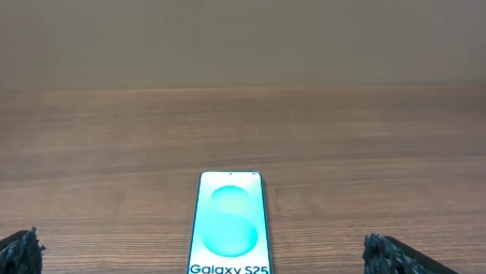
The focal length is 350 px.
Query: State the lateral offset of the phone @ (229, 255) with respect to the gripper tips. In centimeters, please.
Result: 1.7 centimeters right
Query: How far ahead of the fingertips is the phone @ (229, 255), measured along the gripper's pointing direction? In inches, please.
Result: 5.8 inches
